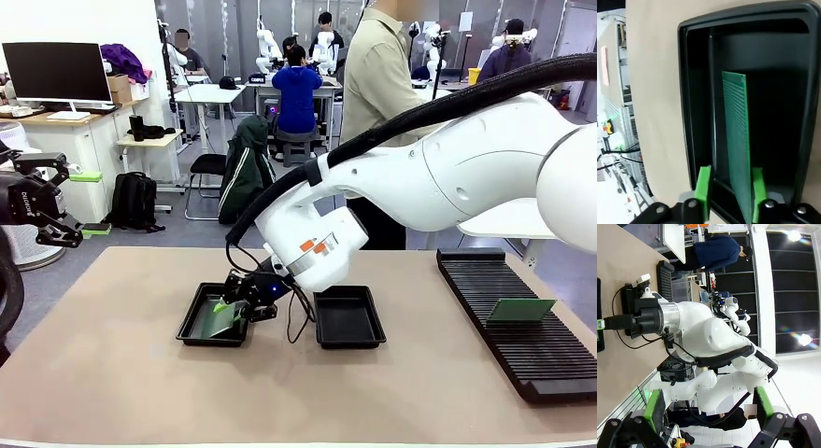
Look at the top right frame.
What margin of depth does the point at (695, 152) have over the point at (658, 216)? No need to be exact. 130 mm
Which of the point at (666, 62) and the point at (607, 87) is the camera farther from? the point at (607, 87)
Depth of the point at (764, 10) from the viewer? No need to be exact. 105 mm
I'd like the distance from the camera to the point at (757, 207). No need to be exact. 101 mm
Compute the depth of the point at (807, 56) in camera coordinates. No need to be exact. 121 mm
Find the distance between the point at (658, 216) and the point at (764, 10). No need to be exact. 122 mm
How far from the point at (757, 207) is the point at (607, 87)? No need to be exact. 1825 mm
